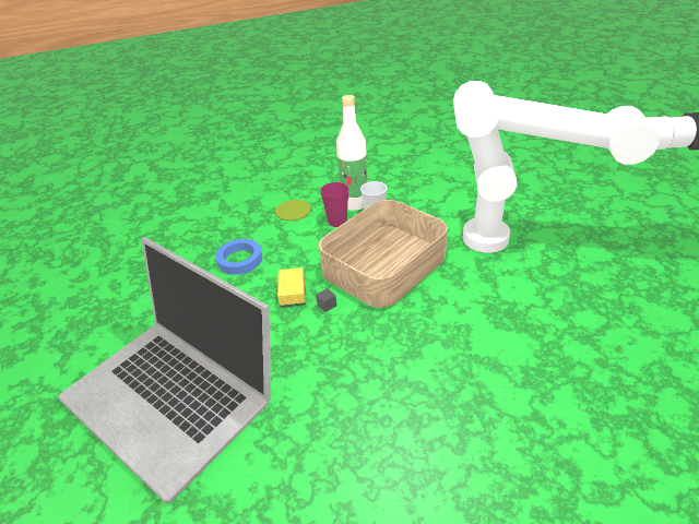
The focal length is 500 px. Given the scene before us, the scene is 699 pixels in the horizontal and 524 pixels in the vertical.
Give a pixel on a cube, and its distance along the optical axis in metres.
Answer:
[326,299], 1.055 metres

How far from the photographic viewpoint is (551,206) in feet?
4.322

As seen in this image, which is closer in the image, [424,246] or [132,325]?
[132,325]

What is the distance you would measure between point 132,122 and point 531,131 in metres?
1.535

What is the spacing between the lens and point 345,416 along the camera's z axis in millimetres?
871

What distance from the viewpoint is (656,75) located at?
1.951m

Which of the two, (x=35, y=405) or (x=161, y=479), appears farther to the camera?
(x=35, y=405)

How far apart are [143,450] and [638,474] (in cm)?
78.9

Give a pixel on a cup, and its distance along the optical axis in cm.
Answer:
[335,203], 124.9 cm

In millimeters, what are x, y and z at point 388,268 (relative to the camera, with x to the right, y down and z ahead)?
(91, 14, 1164)

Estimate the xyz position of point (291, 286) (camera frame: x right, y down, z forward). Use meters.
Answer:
(-0.127, 0.053, 1.084)

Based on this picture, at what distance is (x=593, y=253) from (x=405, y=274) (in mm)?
464

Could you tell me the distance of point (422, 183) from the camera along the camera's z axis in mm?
1445

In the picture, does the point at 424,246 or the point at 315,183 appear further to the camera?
the point at 315,183

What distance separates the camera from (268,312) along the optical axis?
0.799 meters

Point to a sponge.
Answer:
(291, 287)

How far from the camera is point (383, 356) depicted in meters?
0.968

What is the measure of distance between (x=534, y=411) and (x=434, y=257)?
40.1cm

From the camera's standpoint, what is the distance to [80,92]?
2.212m

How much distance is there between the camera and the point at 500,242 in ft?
3.836
